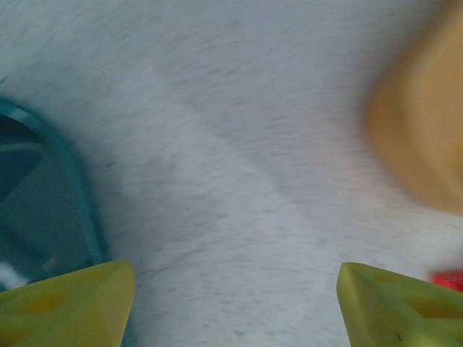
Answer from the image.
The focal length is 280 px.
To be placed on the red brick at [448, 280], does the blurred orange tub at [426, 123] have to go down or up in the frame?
down
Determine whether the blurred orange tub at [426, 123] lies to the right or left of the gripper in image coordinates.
right
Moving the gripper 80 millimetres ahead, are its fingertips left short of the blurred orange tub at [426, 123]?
yes
